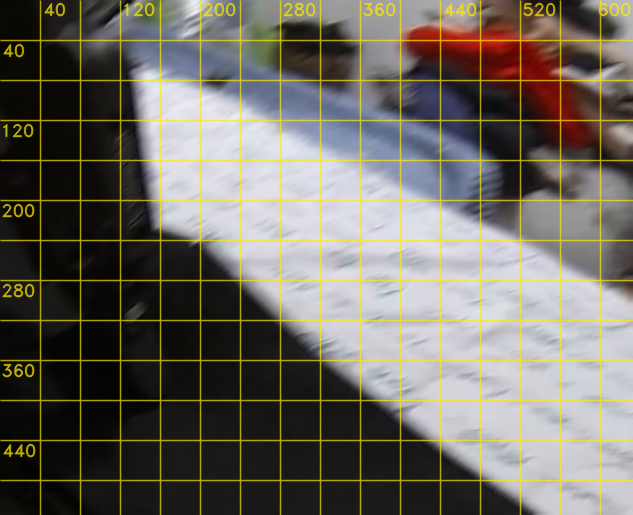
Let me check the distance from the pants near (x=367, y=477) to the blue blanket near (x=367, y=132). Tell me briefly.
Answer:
I'd say 114 centimeters.
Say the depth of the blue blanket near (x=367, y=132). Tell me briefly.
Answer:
Approximately 135 centimeters.
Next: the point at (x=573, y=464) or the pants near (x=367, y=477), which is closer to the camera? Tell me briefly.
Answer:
The pants near (x=367, y=477) is in front.
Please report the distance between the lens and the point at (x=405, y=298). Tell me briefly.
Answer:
Maybe 49 centimeters.
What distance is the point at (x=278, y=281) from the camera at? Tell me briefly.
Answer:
Its depth is about 45 centimeters.
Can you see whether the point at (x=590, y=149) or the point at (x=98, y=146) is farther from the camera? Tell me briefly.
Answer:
It's the point at (x=590, y=149).
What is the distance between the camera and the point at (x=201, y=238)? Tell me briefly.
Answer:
Depth: 48 centimeters.
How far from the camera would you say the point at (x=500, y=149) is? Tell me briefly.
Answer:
I'd say 196 centimeters.
